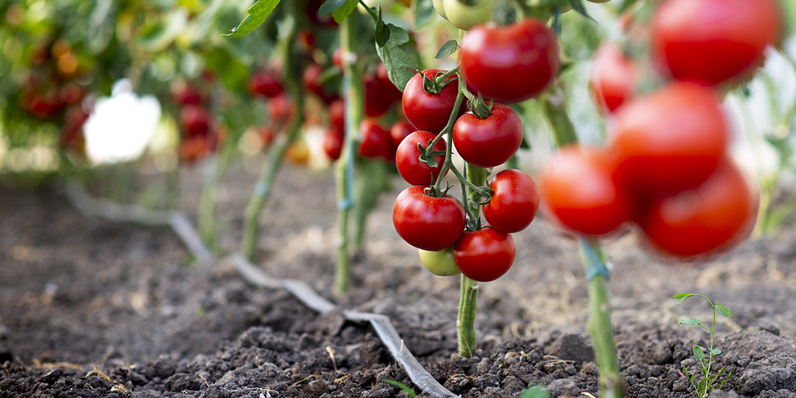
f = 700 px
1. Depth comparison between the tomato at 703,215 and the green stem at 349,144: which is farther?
green stem
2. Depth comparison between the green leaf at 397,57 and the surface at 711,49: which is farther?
green leaf at 397,57
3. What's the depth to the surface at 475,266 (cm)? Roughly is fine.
59
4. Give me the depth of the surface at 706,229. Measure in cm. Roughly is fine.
40
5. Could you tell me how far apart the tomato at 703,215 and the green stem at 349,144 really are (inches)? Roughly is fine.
27
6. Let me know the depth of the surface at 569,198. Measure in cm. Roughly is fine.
41
